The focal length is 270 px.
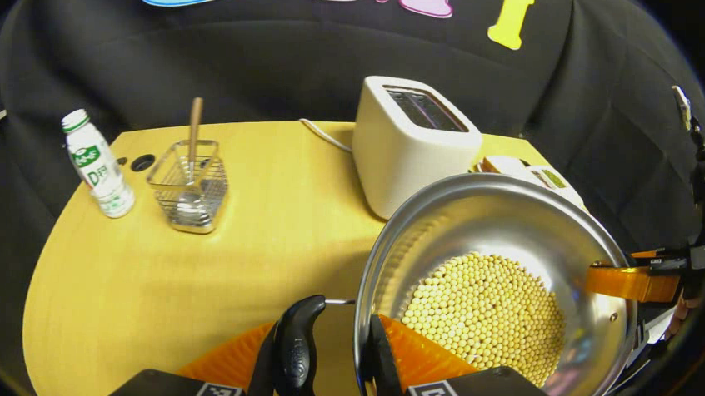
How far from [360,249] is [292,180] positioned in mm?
171

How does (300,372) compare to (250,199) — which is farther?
(250,199)

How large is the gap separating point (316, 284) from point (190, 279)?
0.511 feet

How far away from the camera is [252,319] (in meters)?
0.251

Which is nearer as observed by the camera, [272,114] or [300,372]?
[300,372]

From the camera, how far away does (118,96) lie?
0.422m

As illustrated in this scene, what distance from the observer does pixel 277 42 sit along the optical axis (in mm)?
501

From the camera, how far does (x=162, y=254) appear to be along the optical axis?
28.3 cm

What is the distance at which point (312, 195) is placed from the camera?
40.9 cm

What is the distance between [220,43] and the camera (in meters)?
0.458

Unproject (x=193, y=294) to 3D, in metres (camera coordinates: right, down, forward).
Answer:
(-0.184, 0.129, 0.257)

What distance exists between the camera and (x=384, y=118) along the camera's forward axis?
1.058 feet

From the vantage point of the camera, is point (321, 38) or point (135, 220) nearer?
point (135, 220)

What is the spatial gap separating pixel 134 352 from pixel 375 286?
0.958ft

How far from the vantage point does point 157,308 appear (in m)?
0.227

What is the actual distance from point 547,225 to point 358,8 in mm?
606

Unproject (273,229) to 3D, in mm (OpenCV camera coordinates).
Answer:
(-106, 48, 351)
